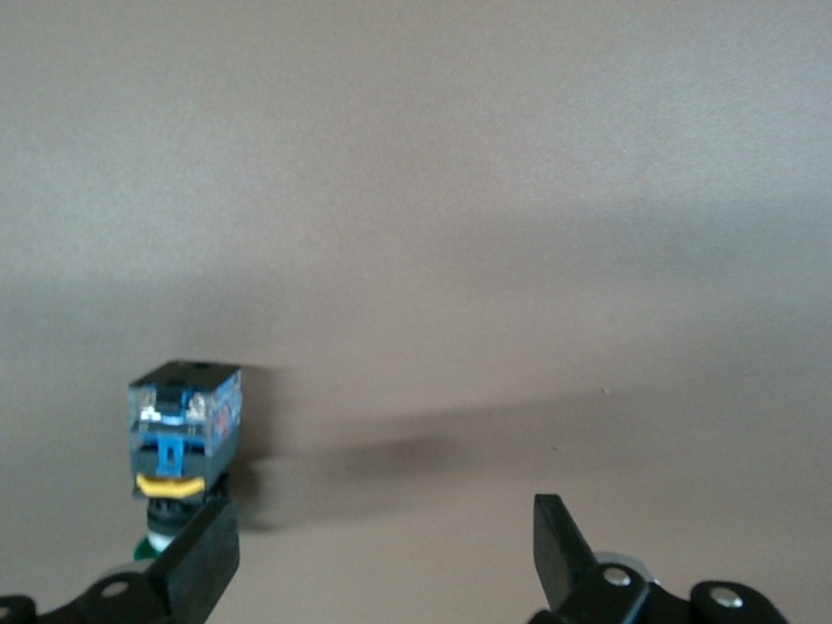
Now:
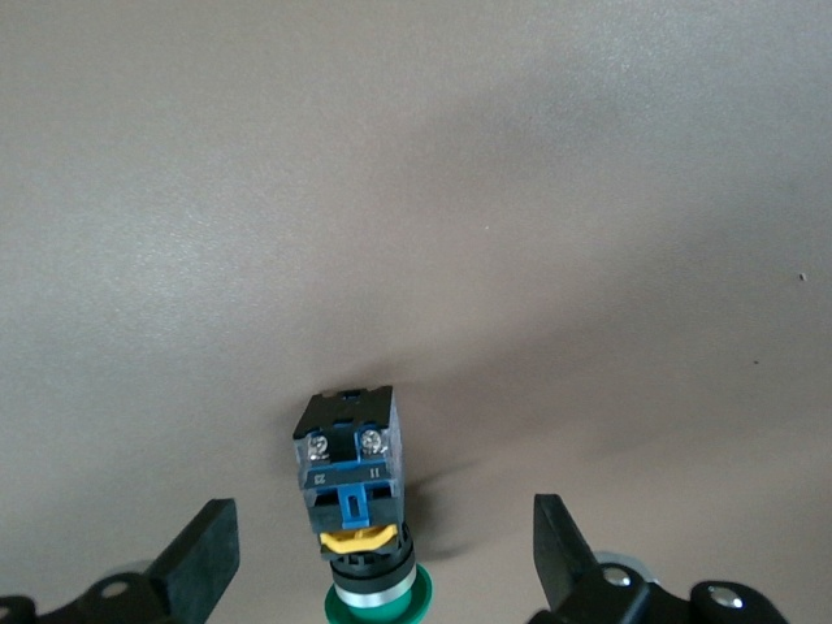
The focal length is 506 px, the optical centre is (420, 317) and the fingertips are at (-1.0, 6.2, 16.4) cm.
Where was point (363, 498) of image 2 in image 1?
[180, 452]
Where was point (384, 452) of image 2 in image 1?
[205, 415]
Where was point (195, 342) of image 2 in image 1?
[94, 292]
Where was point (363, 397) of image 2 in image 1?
[209, 369]
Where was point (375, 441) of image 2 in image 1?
[199, 405]
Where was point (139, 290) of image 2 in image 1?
[59, 235]
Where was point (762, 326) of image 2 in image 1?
[565, 421]
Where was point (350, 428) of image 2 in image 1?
[181, 389]
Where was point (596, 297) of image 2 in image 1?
[438, 355]
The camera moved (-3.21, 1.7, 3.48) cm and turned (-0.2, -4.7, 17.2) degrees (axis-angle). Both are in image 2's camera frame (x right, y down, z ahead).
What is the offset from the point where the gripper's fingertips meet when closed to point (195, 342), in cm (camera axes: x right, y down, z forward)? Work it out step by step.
In image 1: (94, 292)
Lens distortion: small, but the point shifts too little to triangulate reliably
Depth ≈ 17.5 cm
Right of the camera = (x - centre x) × depth / focal length = (195 - 420) × 17.5 / 506 = -7.8 cm
Down from the camera = (y - centre y) × depth / focal length = (342 - 317) × 17.5 / 506 = 0.9 cm
From the fingertips = (right, down, depth) - fingertips = (-7.8, 0.9, 17.5) - (-1.0, 6.2, 16.4) = (-6.8, -5.3, 1.1) cm
Would closing now pinch that exact spot? no
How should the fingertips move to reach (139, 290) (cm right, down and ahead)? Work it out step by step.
In image 1: (59, 235)
Lens distortion: small
Without the rotation = (59, 235) rotated by (0.2, 4.7, -17.2) degrees = (110, 336)
Disparity in y = 336 - 290 = 46 px
Pixels from centre = 336 - 317 = 19 px
Depth = (focal length × move down - pixels from centre × move ahead) / disparity = (506 × 1.7 - 19 × 3.48) / 46 = (860.2 - 66.12) / 46 = 794.08 / 46 = 17.3 cm
Right of the camera = (x - centre x) × depth / focal length = (139 - 420) × 17.3 / 506 = -9.6 cm
Down from the camera = (y - centre y) × depth / focal length = (290 - 317) × 17.3 / 506 = -0.9 cm
From the fingertips = (right, down, depth) - fingertips = (-9.6, -0.9, 17.3) - (-1.0, 6.2, 16.4) = (-8.6, -7.1, 0.9) cm
Would closing now pinch that exact spot? no
